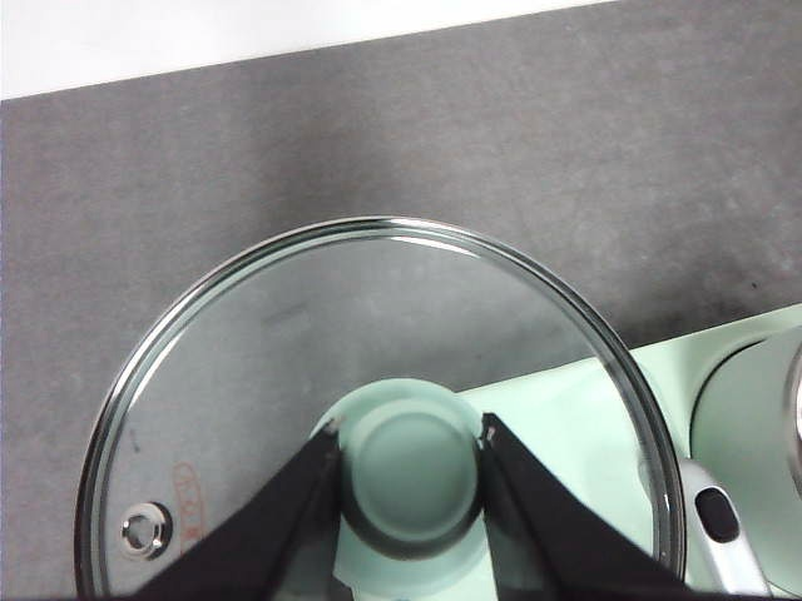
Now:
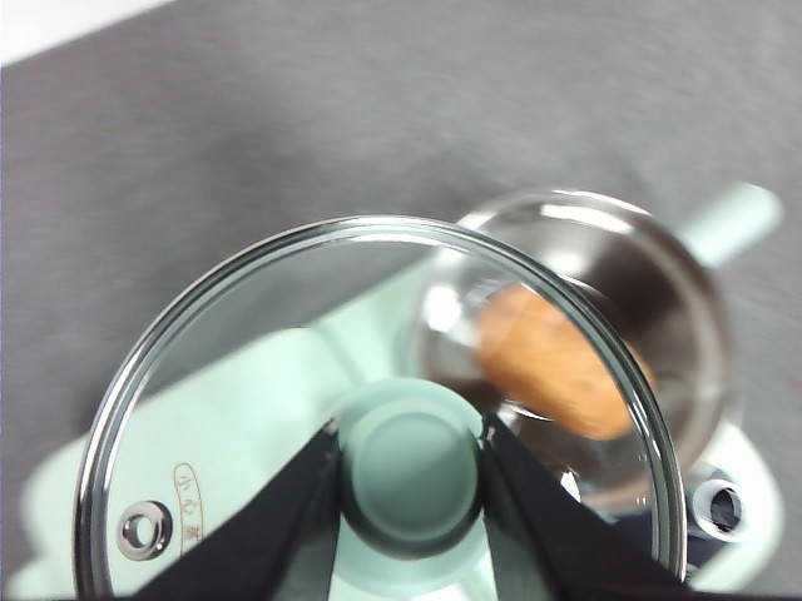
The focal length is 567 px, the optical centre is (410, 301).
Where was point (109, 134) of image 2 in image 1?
[430, 129]
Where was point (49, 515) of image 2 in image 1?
hidden
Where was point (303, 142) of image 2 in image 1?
[600, 178]
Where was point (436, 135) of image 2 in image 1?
[726, 203]
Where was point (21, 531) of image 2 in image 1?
hidden
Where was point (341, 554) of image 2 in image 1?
moved
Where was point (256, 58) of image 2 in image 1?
[569, 90]
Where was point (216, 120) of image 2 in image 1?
[524, 139]
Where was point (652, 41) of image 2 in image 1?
out of view
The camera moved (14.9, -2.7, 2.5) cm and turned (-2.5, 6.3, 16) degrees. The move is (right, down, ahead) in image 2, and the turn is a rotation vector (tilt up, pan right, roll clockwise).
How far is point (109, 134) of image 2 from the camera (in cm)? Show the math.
In image 1: (430, 129)
Lens distortion: small
Corrected for the turn = (430, 129) rotated by (2.5, -6.3, -16) degrees = (315, 111)
Disparity in x = 315 - 109 = 206 px
Pixels from centre = 315 - 410 = -95 px
Depth = (focal length · move right - pixels from centre · move ahead) / disparity = (567 · 14.9 - (-95) · 2.5) / 206 = (8448.3 - (-237.5)) / 206 = 8685.8 / 206 = 42.2 cm
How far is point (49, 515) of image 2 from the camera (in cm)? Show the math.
In image 1: hidden, so can't triangulate
Estimated depth ≈ 34.5 cm
